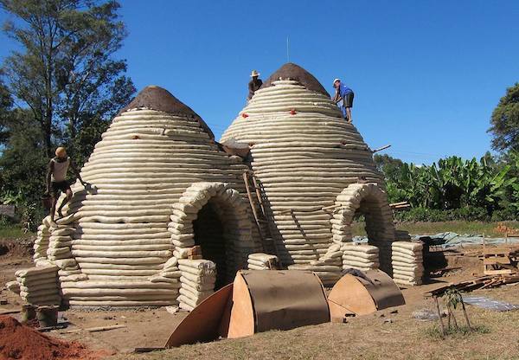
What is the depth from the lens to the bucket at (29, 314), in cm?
962.5
